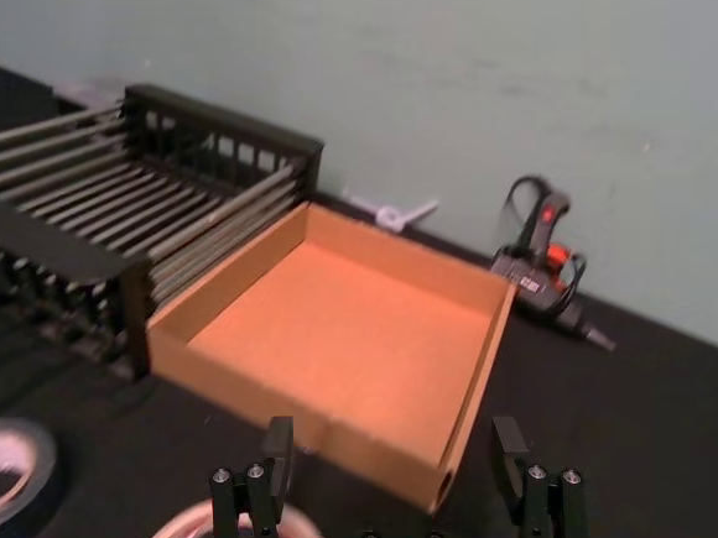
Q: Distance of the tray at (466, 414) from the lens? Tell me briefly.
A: Depth: 11.0 inches.
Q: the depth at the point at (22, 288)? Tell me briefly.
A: 12.8 inches or so.
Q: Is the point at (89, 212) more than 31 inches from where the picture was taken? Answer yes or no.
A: No
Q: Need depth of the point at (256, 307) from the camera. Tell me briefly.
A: Somewhere near 14.8 inches.
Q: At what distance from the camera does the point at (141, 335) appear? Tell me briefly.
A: 11.5 inches.
